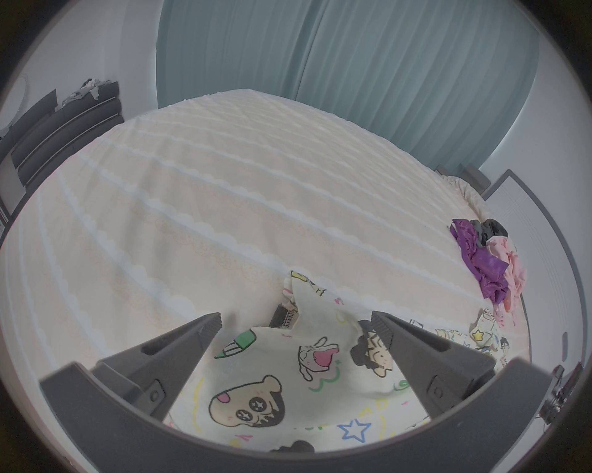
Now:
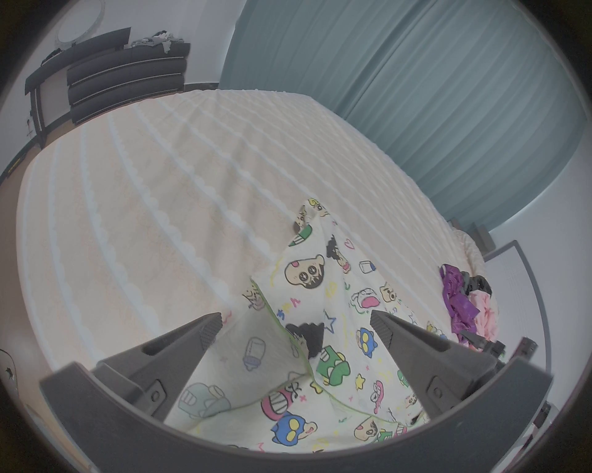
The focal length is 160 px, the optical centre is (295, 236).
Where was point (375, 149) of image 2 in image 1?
[334, 118]
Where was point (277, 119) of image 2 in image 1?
[204, 120]
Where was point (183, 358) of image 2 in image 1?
on the gripper
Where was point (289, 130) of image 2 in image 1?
[219, 126]
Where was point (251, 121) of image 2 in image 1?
[171, 133]
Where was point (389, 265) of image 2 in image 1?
[393, 254]
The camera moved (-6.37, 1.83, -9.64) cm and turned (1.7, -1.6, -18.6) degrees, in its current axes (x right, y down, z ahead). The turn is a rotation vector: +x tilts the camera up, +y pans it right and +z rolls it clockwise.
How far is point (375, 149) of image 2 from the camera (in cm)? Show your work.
In image 1: (334, 118)
Lens distortion: too large to triangulate
Depth ≈ 80.6 cm
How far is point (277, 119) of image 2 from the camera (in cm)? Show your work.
In image 1: (204, 120)
Lens distortion: too large to triangulate
Depth ≈ 44.3 cm
